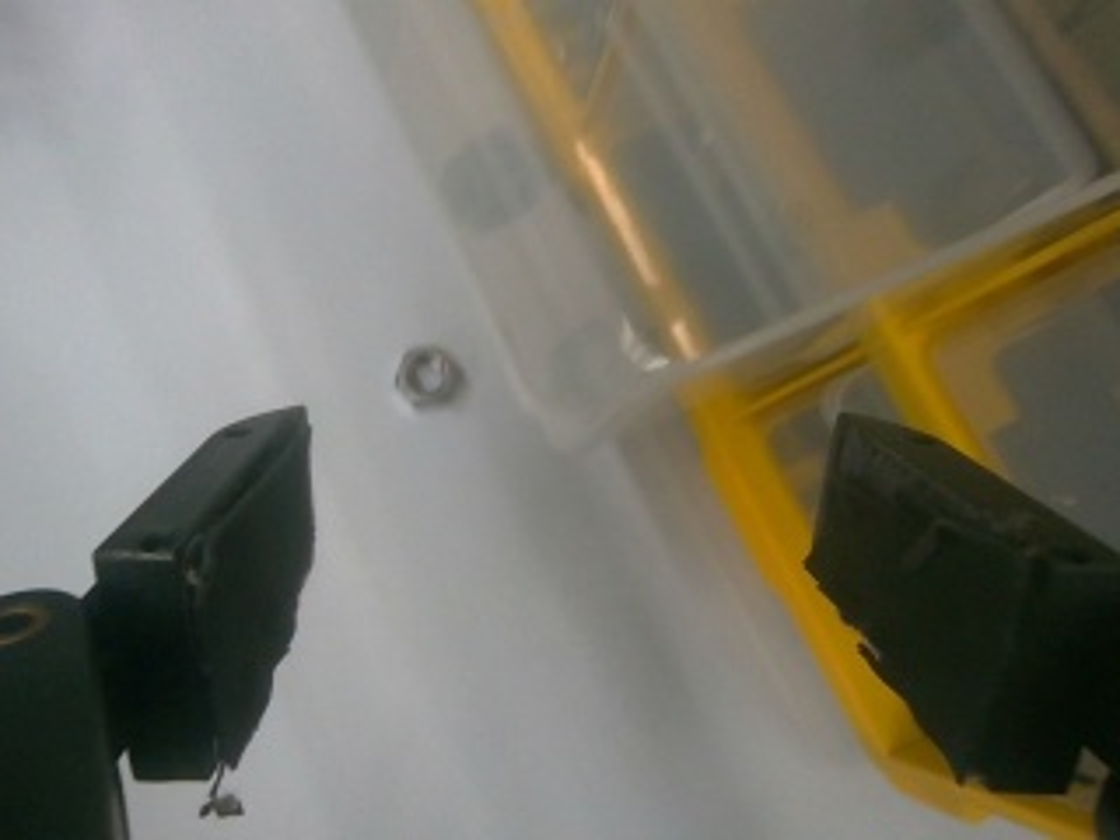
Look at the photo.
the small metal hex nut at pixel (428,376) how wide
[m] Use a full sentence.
A gripper closing on the small metal hex nut at pixel (428,376) needs an opening of about 0.025 meters.
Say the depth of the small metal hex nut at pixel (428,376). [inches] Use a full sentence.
The small metal hex nut at pixel (428,376) appears at a camera distance of 11.3 inches.
